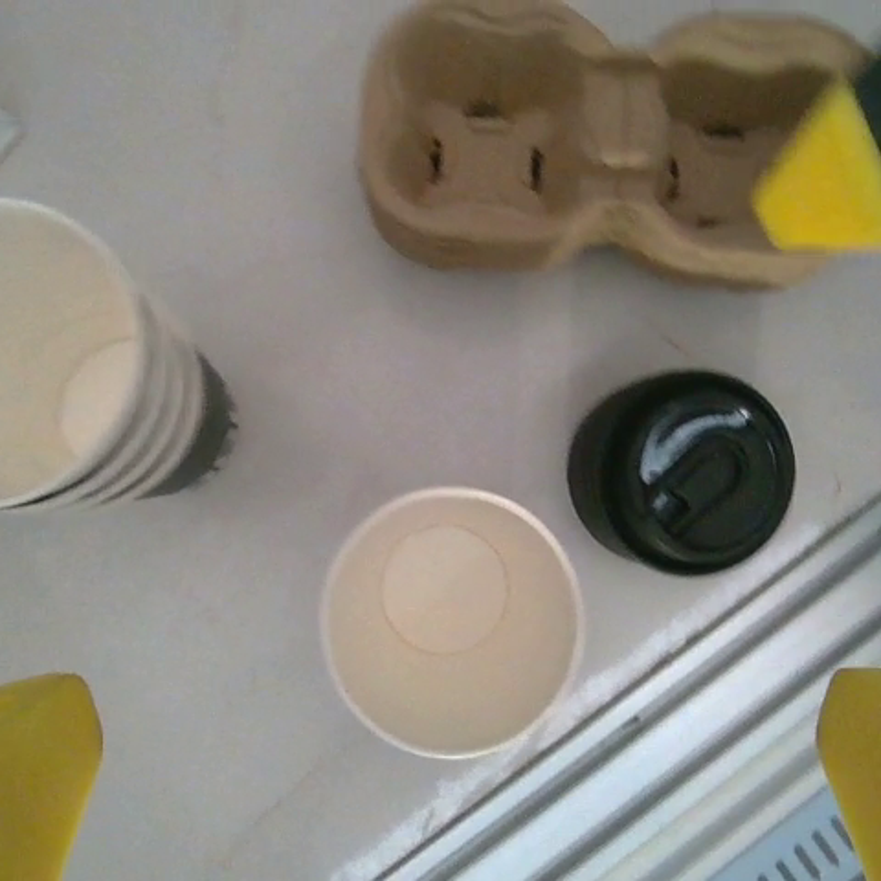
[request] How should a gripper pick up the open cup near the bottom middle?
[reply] Grip it gently by the sides, since squeezing too hard could crush its thin wall.
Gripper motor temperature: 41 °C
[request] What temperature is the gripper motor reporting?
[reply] 41 °C
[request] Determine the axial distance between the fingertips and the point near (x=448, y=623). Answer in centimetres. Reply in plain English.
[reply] 19.8 centimeters along the approach axis.
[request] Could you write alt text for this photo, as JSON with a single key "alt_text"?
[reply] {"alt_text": "Overhead view of paper cups, a black lid and a brown cardboard drink holder on a pale surface, with yellow gripper tips at the edges."}
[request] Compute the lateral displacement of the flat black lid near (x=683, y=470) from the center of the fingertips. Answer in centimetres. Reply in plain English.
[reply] It comes to 9.4 centimeters right.
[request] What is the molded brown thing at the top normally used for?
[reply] It is normally used to carry drinks in cups without spilling them.
